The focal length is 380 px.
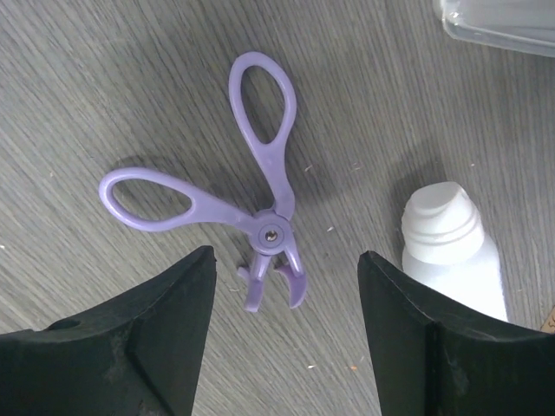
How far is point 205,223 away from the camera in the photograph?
0.168m

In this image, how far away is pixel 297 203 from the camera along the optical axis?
0.172 meters

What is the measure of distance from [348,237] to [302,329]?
6.2cm

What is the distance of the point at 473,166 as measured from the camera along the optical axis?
0.183m

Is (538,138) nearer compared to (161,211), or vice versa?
(161,211)

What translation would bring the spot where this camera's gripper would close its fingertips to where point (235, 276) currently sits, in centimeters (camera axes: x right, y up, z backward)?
(-2.4, -1.3, -3.5)

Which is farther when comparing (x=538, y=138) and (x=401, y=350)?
(x=538, y=138)

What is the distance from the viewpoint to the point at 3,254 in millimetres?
157

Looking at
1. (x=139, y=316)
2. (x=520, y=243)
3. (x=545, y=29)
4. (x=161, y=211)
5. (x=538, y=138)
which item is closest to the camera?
(x=139, y=316)

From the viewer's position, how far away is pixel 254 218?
15.7 centimetres

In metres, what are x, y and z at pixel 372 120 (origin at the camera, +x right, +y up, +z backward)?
(0.041, 0.038, -0.161)

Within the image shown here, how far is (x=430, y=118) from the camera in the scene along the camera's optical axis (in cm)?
16.6

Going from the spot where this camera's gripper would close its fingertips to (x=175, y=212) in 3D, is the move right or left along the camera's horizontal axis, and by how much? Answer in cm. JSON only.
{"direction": "left", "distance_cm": 4.7}

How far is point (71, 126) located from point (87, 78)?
19mm

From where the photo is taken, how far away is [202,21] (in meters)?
0.133

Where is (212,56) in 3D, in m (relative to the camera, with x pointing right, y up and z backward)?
(-0.024, 0.055, -0.139)

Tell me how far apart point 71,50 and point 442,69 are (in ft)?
0.470

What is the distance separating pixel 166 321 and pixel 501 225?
0.624 feet

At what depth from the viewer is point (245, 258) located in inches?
7.11

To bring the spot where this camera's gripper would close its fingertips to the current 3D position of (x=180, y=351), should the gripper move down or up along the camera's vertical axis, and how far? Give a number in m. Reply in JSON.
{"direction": "down", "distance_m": 0.020}

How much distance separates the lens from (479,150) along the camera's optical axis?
7.05 inches

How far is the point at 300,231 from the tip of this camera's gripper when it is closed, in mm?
33

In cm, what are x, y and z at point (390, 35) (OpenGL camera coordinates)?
(4.5, 6.8, -14.7)

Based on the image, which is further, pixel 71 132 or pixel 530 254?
pixel 530 254

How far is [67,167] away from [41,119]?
0.019 m

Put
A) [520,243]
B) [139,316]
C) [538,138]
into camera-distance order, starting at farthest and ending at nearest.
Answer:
1. [520,243]
2. [538,138]
3. [139,316]

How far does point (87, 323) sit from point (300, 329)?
0.150 metres
